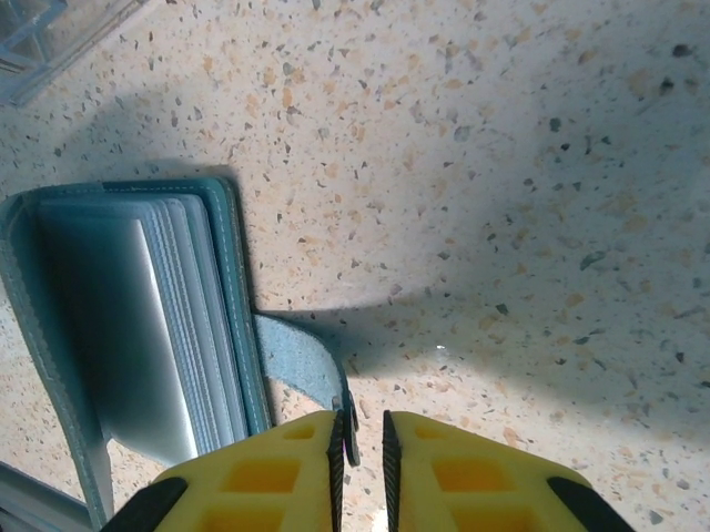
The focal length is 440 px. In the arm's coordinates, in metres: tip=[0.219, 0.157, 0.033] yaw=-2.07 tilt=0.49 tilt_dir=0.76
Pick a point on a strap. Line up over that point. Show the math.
Strap: at (301, 355)
Spot straight below the gripper: (407, 372)
Gap right in the picture ≈ -0.031 m
Gap up in the picture ≈ -0.001 m
Picture right, in the arm's axes = (cos(yaw), sin(yaw)) = (cos(-2.07), sin(-2.07)) = (-0.479, -0.878)
Picture up, in the arm's axes = (-sin(yaw), cos(yaw)) = (0.878, -0.479)
Move = gap right × picture right + gap up × picture up = -0.031 × (-0.479, -0.878) + (-0.001) × (0.878, -0.479) = (0.014, 0.028) m
New position = tip + move = (0.219, 0.157) + (0.014, 0.028) = (0.233, 0.185) m
Distance to move = √(0.014² + 0.028²) = 0.031 m
Lined up to begin with (within 0.02 m)? 0.031 ≥ 0.02, so no
